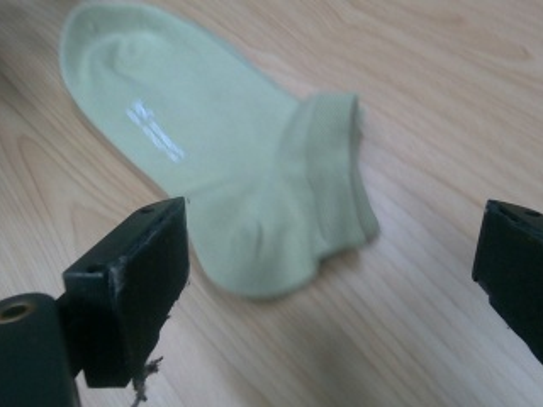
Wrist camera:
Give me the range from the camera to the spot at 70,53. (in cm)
It's about 21.3 cm away.

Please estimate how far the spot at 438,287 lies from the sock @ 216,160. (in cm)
Just about 11.0 cm.

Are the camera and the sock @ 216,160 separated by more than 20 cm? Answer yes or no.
no

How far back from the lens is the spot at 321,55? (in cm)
It's roughly 20.5 cm from the lens.

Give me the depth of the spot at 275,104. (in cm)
18.3 cm or so.

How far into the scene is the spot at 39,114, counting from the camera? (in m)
0.208 m or so.

